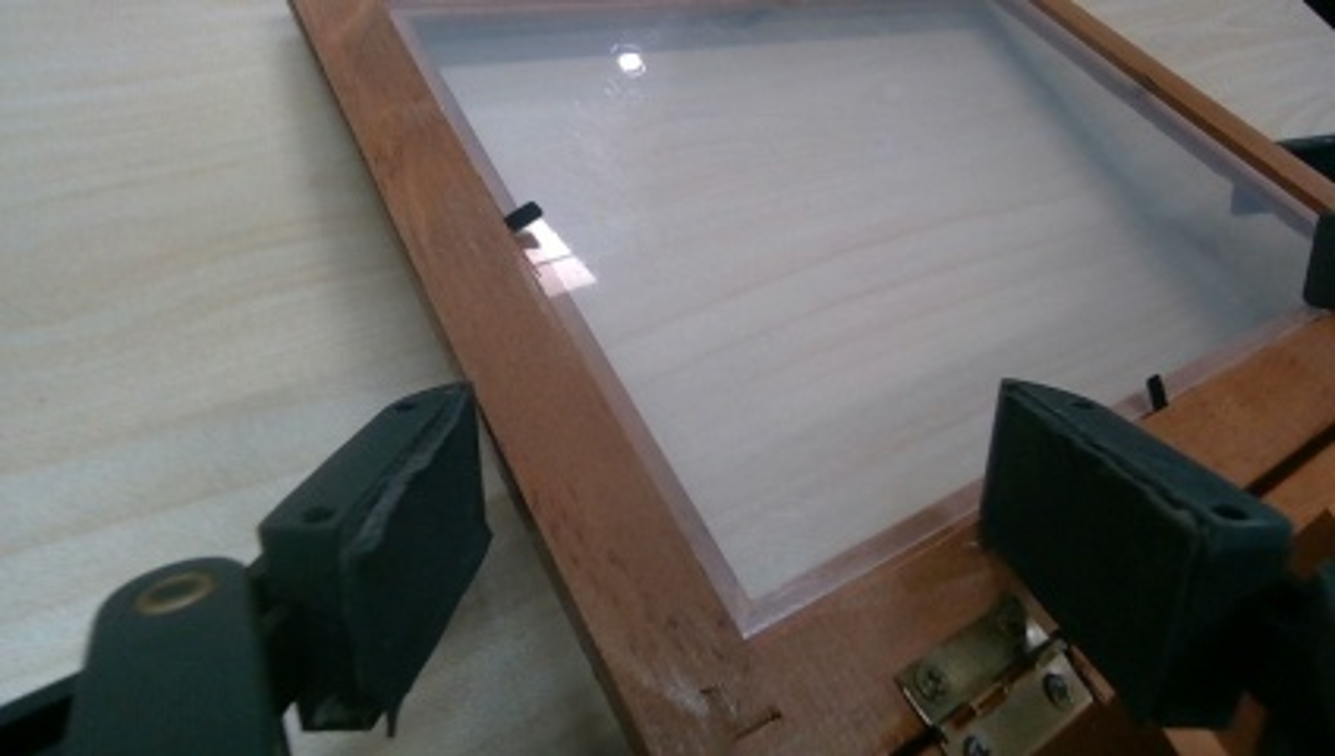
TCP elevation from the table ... 3 cm
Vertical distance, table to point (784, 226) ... 0 cm
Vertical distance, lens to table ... 13 cm
